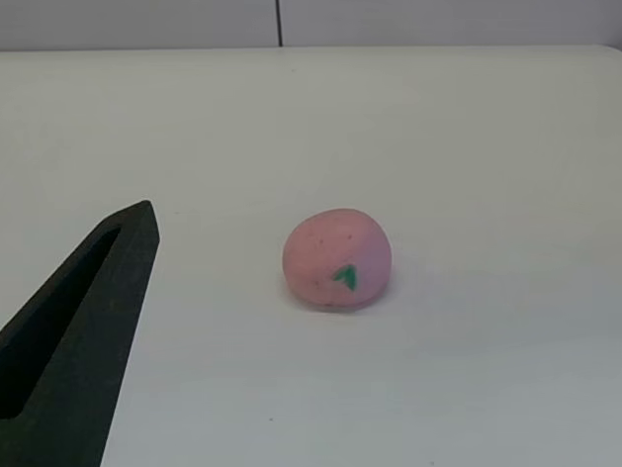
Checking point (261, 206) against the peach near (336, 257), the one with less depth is the peach near (336, 257).
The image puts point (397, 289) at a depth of 44.0 centimeters.
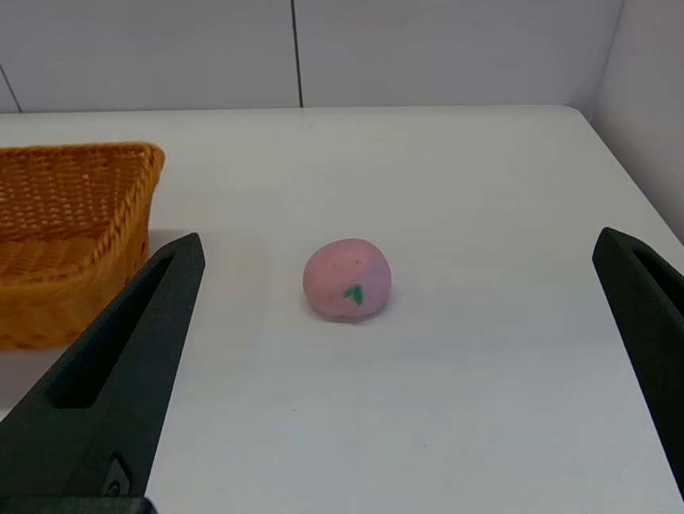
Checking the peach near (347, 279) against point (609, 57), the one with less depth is the peach near (347, 279).
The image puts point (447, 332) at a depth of 42.5 centimeters.
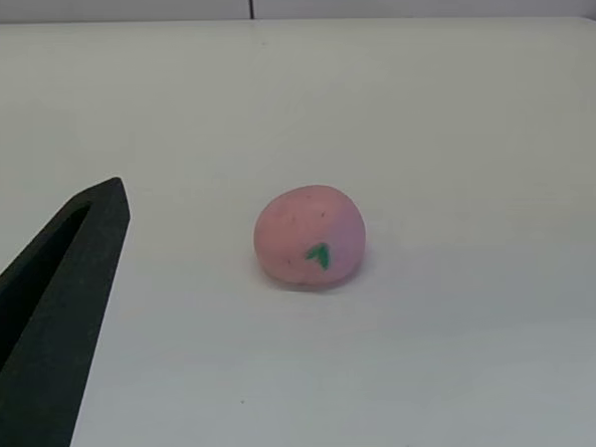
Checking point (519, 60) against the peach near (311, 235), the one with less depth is the peach near (311, 235).
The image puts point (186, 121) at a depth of 57.1 centimeters.
